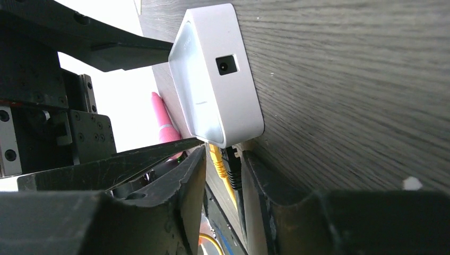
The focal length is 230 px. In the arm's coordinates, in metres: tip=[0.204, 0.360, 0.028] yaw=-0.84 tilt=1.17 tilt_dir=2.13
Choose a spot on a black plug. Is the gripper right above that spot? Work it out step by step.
Black plug: pixel (232, 167)
Going straight down, the gripper lands at: (226, 152)
Gap right in the picture ≈ 0.005 m
Gap up in the picture ≈ -0.011 m
Picture right, in the arm's axes = (cos(yaw), sin(yaw)) = (cos(-0.84), sin(-0.84)) = (0.667, -0.745)
Picture up, in the arm's axes = (-sin(yaw), cos(yaw)) = (0.745, 0.667)
Move = gap right · picture right + gap up · picture up = 0.005 · (0.667, -0.745) + (-0.011) · (0.745, 0.667) = (-0.005, -0.011) m
Goal = tip + move = (0.204, 0.360) + (-0.005, -0.011) = (0.199, 0.349) m
Distance to move = √((-0.005)² + (-0.011)²) = 0.012 m
Lined up (within 0.02 m)? 0.012 < 0.02, so yes
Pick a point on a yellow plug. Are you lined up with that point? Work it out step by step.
Yellow plug: pixel (216, 159)
Going straight down, the gripper lands at: (226, 152)
Gap right in the picture ≈ -0.014 m
Gap up in the picture ≈ -0.022 m
Picture right, in the arm's axes = (cos(yaw), sin(yaw)) = (cos(-0.84), sin(-0.84)) = (0.667, -0.745)
Picture up, in the arm's axes = (-sin(yaw), cos(yaw)) = (0.745, 0.667)
Move = gap right · picture right + gap up · picture up = -0.014 · (0.667, -0.745) + (-0.022) · (0.745, 0.667) = (-0.026, -0.004) m
Goal = tip + move = (0.204, 0.360) + (-0.026, -0.004) = (0.178, 0.356) m
Distance to move = √((-0.026)² + (-0.004)²) = 0.026 m
Lined up (within 0.02 m)? 0.026 ≥ 0.02, so no
